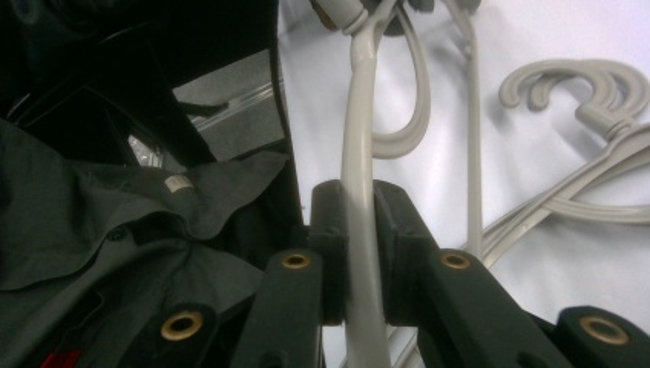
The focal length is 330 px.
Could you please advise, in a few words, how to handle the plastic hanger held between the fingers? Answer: Grip gently, and avoid bending it.
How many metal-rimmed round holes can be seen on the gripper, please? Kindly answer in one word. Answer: Four
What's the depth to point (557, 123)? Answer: 224 mm
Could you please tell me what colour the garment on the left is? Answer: Dark grey or black
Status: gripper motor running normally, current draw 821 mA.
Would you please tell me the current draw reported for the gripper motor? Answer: The gripper motor's reported current draw is 821 mA.
